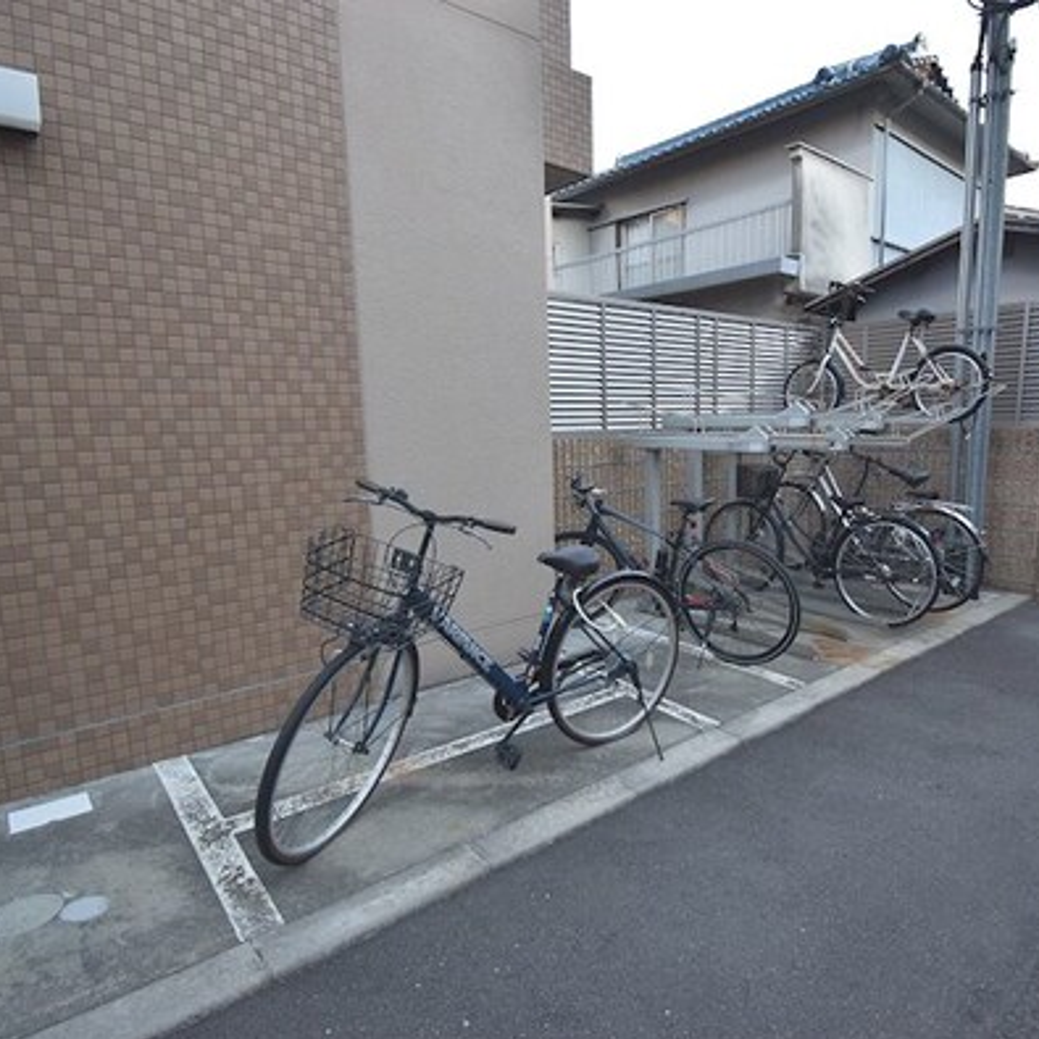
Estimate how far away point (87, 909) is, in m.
2.417
